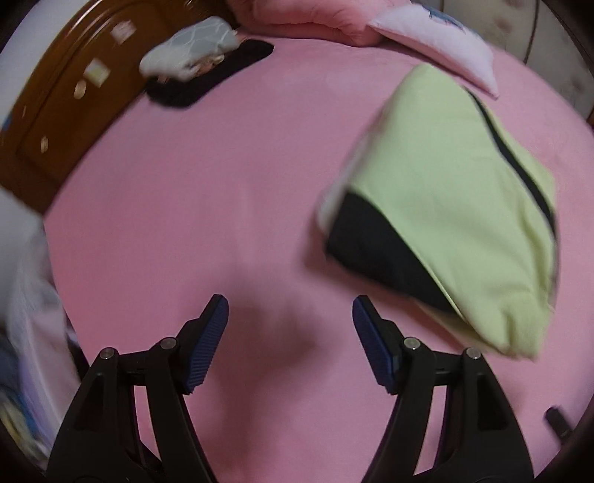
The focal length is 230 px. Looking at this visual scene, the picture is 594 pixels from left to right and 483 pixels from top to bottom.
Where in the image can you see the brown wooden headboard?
(62, 108)

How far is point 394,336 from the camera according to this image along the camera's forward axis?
0.081 meters

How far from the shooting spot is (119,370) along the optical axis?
0.183ft

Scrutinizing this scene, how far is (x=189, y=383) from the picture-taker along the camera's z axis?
0.202ft

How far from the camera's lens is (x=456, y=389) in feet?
0.174

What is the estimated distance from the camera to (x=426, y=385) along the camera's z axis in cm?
5.2

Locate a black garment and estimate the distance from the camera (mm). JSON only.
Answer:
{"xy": [187, 90], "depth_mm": 433}

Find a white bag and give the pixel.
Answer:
(29, 334)

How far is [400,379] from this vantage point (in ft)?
0.207

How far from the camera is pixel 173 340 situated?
7.5 cm

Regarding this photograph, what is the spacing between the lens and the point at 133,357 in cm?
6.5

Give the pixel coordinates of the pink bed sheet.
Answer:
[222, 185]
